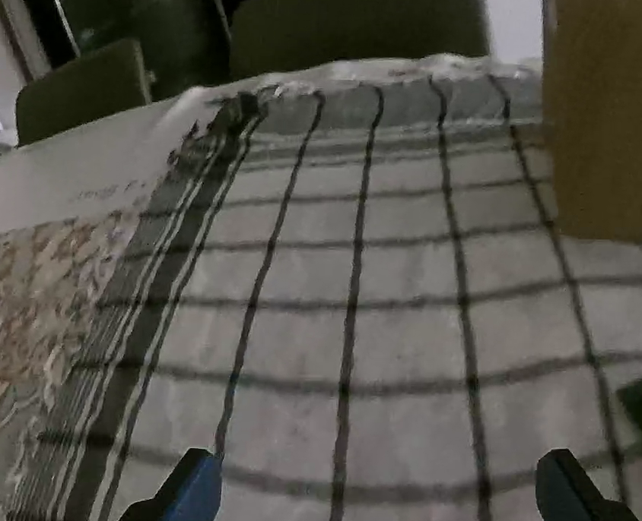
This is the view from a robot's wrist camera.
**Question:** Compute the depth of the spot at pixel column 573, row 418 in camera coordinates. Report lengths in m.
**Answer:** Estimated at 0.171 m.

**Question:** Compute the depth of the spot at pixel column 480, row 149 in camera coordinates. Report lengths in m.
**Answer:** Estimated at 0.343 m.

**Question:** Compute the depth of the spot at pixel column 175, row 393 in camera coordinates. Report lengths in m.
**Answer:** Estimated at 0.236 m.

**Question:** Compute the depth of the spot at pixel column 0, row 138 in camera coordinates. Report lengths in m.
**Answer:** Estimated at 1.646 m.

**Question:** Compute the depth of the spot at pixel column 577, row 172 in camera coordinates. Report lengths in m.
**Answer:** Estimated at 0.219 m.

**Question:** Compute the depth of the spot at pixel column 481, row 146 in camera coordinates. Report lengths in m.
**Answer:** Estimated at 0.347 m.

